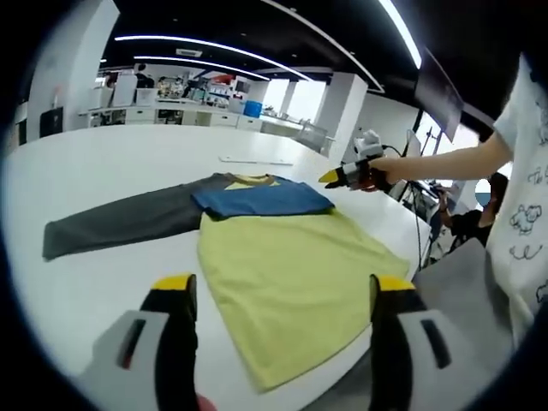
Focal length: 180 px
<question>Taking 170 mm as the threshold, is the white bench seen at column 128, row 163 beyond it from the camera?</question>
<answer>Yes.</answer>
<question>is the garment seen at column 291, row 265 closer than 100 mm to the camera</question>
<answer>No.</answer>
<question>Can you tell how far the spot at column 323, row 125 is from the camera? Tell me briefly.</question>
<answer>Depth: 4548 mm.</answer>
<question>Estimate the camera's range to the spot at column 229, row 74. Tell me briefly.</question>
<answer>It's roughly 5782 mm from the lens.</answer>
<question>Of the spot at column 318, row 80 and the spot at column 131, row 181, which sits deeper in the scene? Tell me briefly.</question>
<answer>My answer is the spot at column 318, row 80.</answer>
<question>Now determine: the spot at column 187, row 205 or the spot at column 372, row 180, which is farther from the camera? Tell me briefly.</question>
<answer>The spot at column 372, row 180 lies farther out.</answer>
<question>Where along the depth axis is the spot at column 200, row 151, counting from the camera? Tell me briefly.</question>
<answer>The depth is 565 mm.</answer>
